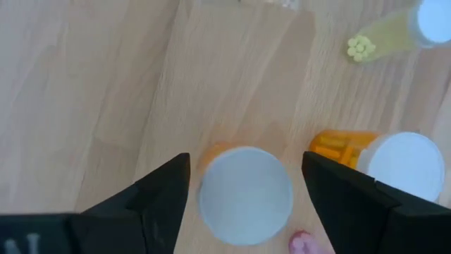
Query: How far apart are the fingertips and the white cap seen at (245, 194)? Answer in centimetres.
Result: 1.4 cm
